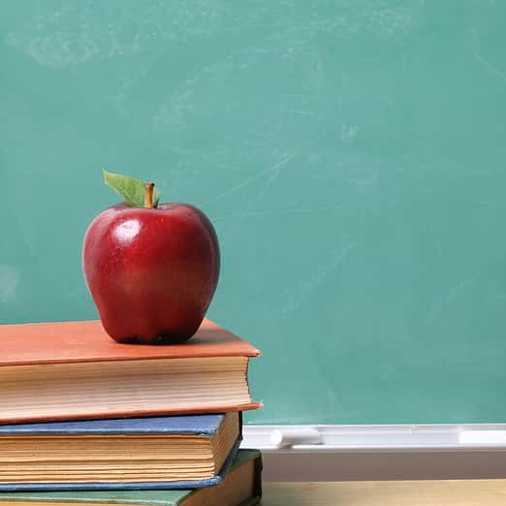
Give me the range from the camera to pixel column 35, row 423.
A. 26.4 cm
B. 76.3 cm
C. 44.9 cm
B.

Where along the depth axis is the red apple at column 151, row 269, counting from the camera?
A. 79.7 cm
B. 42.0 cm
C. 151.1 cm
A.

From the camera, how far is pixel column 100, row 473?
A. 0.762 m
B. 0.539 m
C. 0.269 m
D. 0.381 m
A.

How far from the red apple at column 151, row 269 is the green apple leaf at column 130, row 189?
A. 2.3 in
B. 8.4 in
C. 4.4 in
A.

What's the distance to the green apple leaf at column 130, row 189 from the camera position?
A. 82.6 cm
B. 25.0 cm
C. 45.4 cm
A.

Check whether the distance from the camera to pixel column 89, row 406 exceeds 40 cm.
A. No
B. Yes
B.

